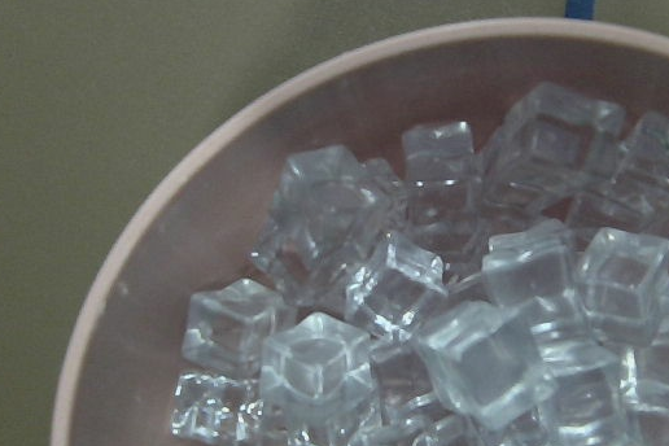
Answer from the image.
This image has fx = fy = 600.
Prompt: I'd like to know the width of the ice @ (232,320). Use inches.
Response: 0.9 inches.

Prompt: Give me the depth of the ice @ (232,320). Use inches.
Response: 6.5 inches.

